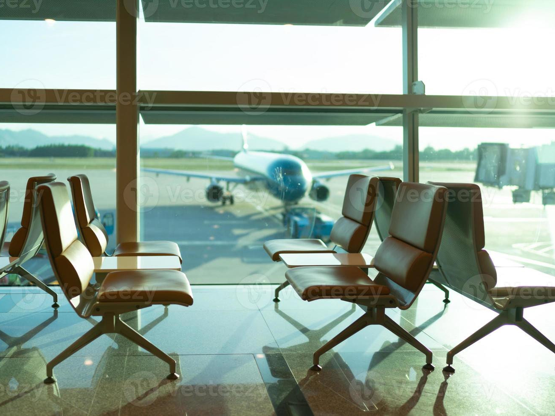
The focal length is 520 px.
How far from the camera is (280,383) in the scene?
248 centimetres

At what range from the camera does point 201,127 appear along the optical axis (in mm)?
4551

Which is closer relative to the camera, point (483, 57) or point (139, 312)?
point (139, 312)

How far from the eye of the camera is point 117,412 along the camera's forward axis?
2168 mm

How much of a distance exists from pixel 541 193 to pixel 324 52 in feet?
8.10

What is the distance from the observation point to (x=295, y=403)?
2273mm

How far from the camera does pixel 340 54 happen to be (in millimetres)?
4611

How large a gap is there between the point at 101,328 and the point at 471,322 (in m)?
2.36

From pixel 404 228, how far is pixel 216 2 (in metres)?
2.80

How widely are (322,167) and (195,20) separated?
170 centimetres

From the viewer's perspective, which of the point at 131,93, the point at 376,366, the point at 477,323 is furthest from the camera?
the point at 131,93

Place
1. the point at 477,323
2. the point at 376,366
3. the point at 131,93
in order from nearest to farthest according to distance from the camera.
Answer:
the point at 376,366 < the point at 477,323 < the point at 131,93

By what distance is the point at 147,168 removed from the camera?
14.7 feet

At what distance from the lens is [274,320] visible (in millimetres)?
3485

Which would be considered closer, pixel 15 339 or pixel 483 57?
pixel 15 339

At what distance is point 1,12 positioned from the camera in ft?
14.3

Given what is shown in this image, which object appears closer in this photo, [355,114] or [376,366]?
[376,366]

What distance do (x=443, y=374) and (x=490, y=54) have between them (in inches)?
128

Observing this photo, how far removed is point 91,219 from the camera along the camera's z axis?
12.5 feet

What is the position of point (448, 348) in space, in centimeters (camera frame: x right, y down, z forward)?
(98, 81, 299)

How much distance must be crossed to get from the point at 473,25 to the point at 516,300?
3006mm

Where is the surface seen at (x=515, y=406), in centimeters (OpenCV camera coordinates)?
(104, 86, 226)

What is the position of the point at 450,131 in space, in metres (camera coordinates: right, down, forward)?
(1.59, -0.70, 4.76)
